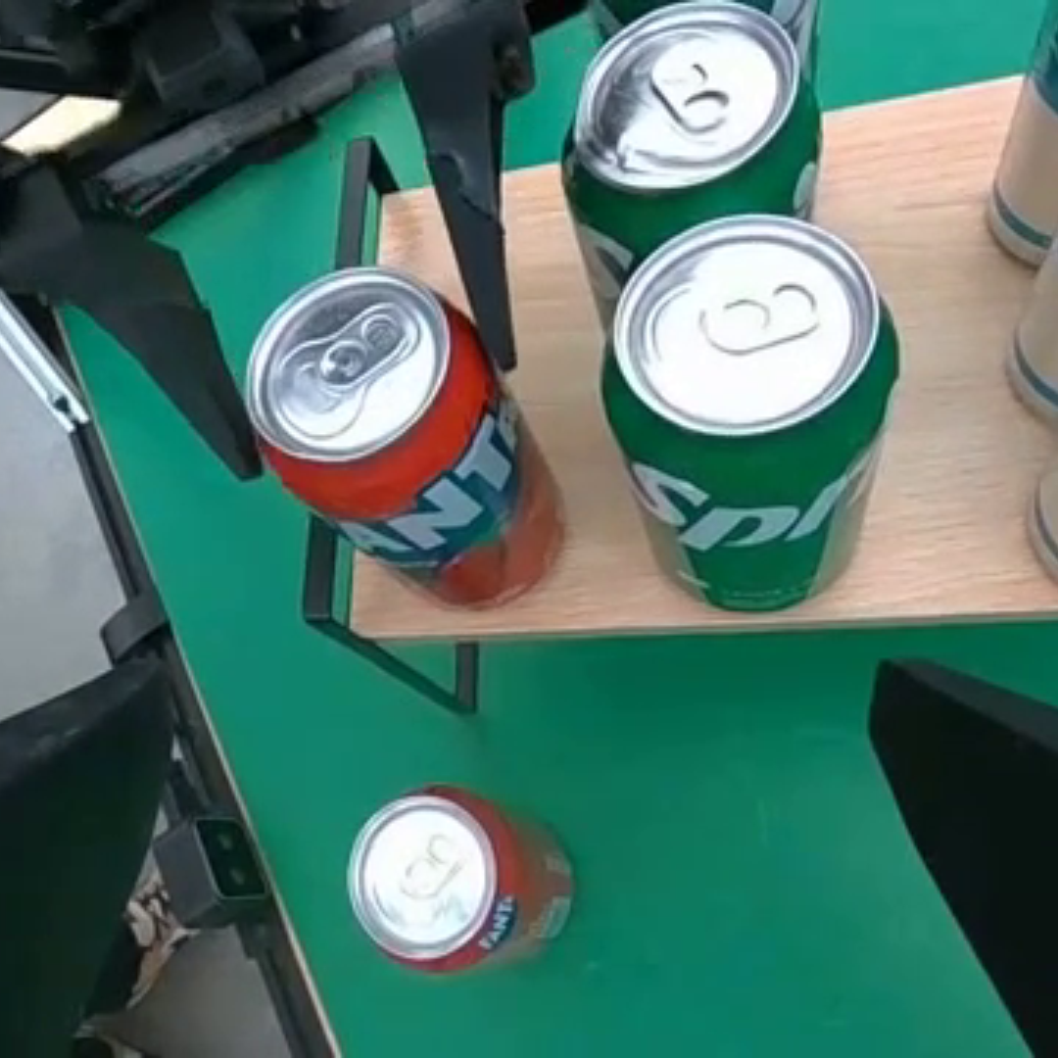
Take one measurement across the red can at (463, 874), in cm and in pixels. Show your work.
Real size ≈ 6.1 cm
Edge pixels: (419, 968), (496, 806)
Apparent size = √((496 − 419)² + (968 − 806)²) = 179 px
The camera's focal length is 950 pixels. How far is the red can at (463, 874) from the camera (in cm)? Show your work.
Distance = focal length × real size / apparent size = 950 × 6.1 / 179 = 32.4 cm
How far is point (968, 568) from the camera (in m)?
0.289
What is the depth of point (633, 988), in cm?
41.1
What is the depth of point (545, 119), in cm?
58.1
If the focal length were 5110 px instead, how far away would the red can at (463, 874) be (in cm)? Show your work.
Distance = focal length × real size / apparent size = 5110 × 6.1 / 179 = 174.1 cm
